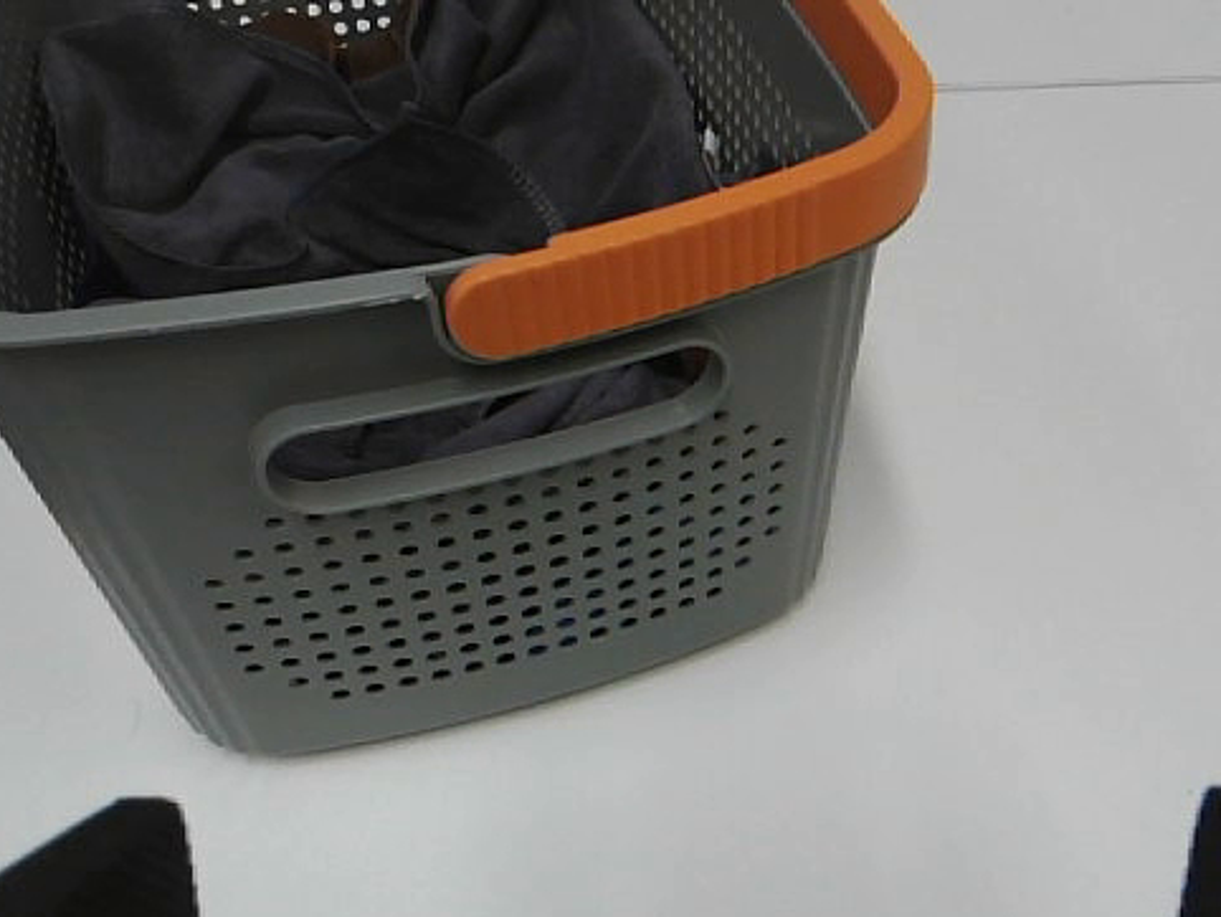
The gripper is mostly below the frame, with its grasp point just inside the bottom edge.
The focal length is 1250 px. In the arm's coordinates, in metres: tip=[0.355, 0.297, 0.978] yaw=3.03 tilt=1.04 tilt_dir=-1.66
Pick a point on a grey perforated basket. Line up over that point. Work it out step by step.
Grey perforated basket: pixel (518, 583)
Where the gripper would land: below the picture
Error right in the picture ≈ -0.052 m
Error up in the picture ≈ 0.172 m
Picture right, in the arm's axes = (cos(yaw), sin(yaw)) = (cos(3.03), sin(3.03)) = (-0.994, 0.111)
Picture up, in the arm's axes = (-sin(yaw), cos(yaw)) = (-0.111, -0.994)
Move = error right * picture right + error up * picture up = -0.052 * (-0.994, 0.111) + 0.172 * (-0.111, -0.994) = (0.033, -0.177) m
Target = tip + move = (0.355, 0.297) + (0.033, -0.177) = (0.388, 0.120) m
Distance to move = sqrt(0.033^2 + (-0.177)^2) = 0.180 m
Lined up before the move (within 0.02 m)? 0.180 >= 0.02, so no
